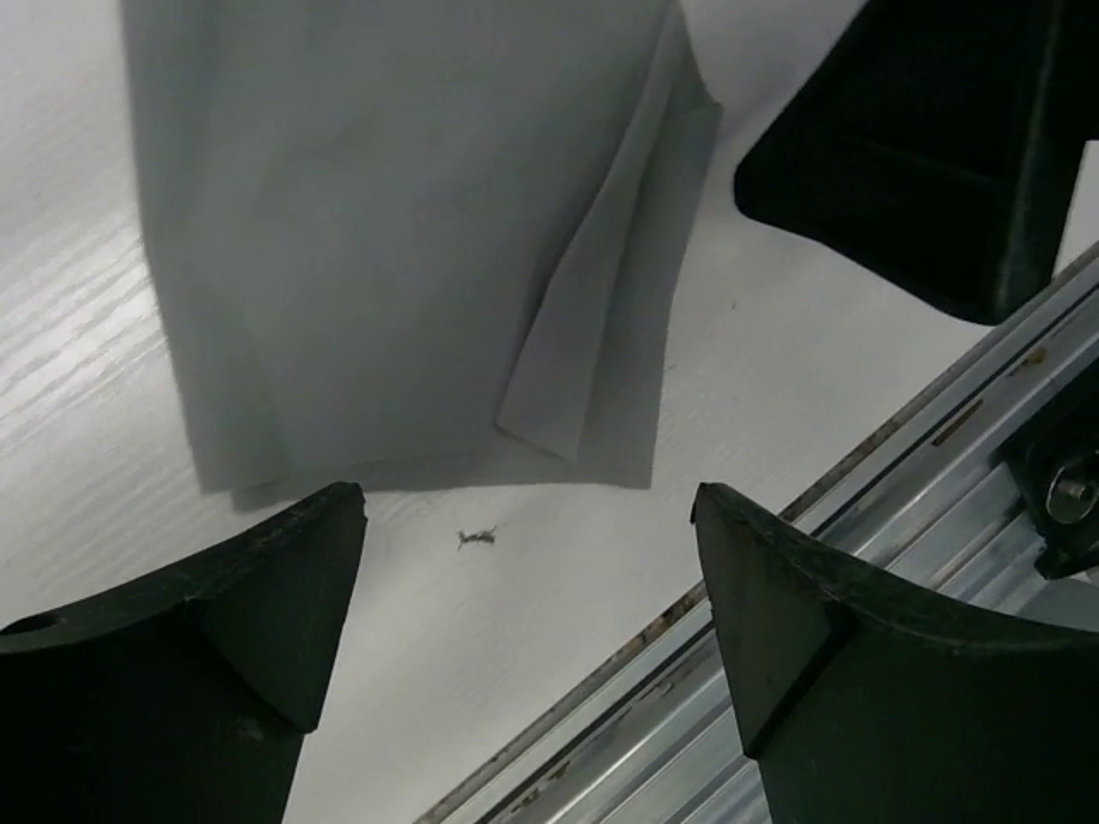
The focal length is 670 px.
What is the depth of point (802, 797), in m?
0.088
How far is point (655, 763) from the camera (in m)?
0.260
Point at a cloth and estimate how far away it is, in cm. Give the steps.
Location: (418, 206)
Opposite edges: (146, 248), (684, 248)
Size in the image = 684 − 146 = 538 px
Physical size ≈ 15.4 cm
Distance = focal length × physical size ÷ size in the image = 670 × 15.4 ÷ 538 = 19.2 cm
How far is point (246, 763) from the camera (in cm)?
9.2
